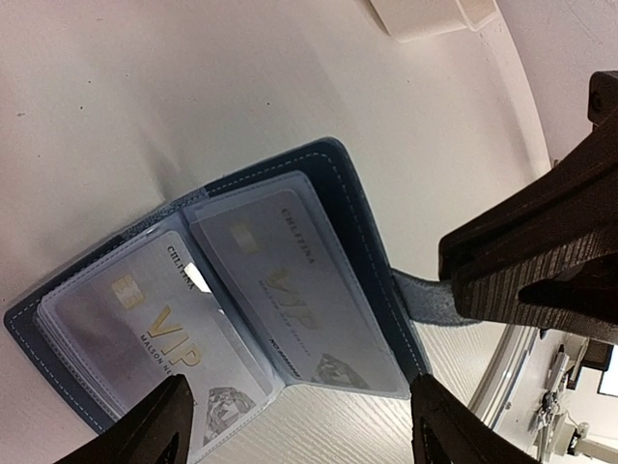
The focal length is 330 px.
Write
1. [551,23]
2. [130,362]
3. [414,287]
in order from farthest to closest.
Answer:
[551,23]
[130,362]
[414,287]

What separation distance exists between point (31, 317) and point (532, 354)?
0.585 m

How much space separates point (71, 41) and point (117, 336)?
0.118 metres

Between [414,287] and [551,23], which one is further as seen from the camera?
[551,23]

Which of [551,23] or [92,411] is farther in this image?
[551,23]

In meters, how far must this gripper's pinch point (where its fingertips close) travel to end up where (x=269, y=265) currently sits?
0.044

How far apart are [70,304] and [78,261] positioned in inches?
0.67

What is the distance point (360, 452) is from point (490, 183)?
272 mm

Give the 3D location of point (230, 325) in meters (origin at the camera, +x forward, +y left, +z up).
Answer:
(0.129, 0.029, -0.040)

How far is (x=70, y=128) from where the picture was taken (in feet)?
0.329

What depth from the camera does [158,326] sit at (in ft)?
0.365

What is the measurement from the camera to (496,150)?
12.17 inches

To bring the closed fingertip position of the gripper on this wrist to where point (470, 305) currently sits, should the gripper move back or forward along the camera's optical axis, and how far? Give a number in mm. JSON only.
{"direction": "back", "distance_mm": 25}

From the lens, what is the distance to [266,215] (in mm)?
96

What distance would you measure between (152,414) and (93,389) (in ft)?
0.164

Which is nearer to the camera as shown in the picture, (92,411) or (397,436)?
(92,411)

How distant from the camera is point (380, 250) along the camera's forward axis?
8.4 cm

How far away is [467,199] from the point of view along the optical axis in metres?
0.263

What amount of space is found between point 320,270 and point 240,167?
0.225ft

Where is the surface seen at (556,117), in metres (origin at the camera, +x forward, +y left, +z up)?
(0.443, -0.460, 0.196)

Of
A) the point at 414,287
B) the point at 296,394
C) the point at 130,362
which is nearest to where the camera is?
the point at 414,287

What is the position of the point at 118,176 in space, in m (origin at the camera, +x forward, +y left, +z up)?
(0.112, 0.070, 0.019)

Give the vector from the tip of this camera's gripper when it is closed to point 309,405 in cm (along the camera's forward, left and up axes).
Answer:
(7.3, -0.6, -4.7)

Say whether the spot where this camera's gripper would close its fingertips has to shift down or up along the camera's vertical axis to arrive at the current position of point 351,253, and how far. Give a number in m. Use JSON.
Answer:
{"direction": "up", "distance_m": 0.046}

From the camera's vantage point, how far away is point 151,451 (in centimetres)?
6.4

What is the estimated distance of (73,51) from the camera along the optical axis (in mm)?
97

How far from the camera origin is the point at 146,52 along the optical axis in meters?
0.115
